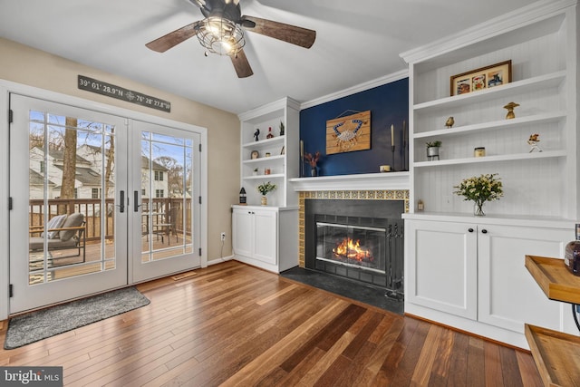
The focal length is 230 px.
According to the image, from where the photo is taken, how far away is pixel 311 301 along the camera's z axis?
2.55m

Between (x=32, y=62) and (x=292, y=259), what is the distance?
3720mm

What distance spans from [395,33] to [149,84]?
2.95 meters

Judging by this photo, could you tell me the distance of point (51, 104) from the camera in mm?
2430

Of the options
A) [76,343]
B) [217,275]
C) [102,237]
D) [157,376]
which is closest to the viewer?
[157,376]

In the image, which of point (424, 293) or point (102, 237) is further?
point (102, 237)

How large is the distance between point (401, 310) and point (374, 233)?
94 centimetres

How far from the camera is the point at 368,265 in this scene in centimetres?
306

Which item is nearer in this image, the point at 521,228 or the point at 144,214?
the point at 521,228

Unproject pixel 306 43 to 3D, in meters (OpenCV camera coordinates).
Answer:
(0.12, -1.12, 1.74)

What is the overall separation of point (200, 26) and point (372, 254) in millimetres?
2928

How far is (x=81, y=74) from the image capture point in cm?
260

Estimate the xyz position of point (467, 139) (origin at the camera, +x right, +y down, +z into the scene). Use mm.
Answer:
(1766, -542, 2334)

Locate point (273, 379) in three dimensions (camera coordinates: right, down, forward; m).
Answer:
(-0.11, 1.18, 1.48)

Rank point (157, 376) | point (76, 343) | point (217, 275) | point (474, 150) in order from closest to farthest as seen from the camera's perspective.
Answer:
point (157, 376) → point (76, 343) → point (474, 150) → point (217, 275)

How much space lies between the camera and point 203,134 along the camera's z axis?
12.1 feet

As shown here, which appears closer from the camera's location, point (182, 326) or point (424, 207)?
point (182, 326)

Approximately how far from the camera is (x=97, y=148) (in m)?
2.73

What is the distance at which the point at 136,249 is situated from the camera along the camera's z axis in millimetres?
3008

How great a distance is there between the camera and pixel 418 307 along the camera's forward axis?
2225 millimetres

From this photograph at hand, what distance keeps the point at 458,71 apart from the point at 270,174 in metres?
2.80

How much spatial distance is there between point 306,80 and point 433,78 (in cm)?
141

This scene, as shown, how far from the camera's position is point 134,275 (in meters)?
2.99
